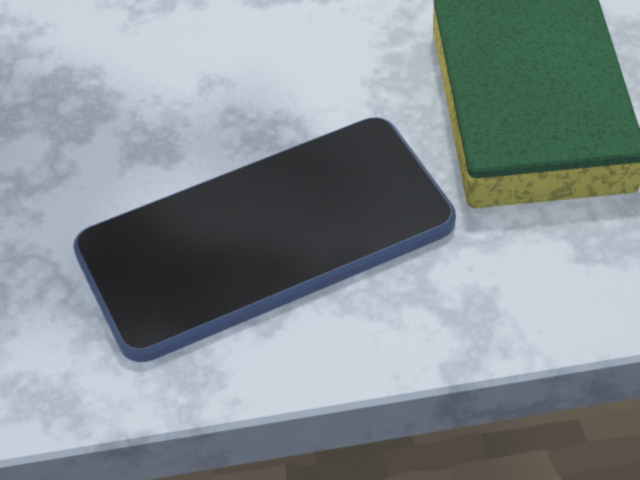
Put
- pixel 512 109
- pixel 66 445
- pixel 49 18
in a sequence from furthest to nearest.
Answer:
pixel 49 18 > pixel 512 109 > pixel 66 445

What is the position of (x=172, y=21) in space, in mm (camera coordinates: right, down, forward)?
(-70, -104, 648)

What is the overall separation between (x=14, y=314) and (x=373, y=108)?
0.592 feet

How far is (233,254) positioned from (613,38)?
0.21m

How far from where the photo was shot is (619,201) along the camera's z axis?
564 mm

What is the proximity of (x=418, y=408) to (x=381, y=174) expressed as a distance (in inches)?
4.16

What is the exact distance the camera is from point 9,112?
616 millimetres

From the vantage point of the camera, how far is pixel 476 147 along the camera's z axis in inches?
21.76

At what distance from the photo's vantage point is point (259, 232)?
553 mm

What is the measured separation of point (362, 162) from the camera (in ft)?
1.88

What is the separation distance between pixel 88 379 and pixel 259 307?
71mm

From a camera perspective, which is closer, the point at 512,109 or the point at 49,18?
the point at 512,109

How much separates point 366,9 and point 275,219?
140 millimetres

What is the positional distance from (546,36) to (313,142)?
0.11 metres

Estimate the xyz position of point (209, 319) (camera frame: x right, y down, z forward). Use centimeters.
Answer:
(-4.3, 3.1, 52.7)

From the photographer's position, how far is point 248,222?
55.7cm

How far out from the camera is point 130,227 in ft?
1.83

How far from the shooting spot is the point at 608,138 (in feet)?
1.81

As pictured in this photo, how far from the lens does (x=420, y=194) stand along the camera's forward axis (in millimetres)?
561

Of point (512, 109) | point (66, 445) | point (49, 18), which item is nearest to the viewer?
point (66, 445)

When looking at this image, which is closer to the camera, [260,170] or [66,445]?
[66,445]

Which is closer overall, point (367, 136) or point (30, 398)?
point (30, 398)

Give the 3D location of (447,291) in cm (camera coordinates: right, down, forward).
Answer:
(5.0, 2.0, 54.0)
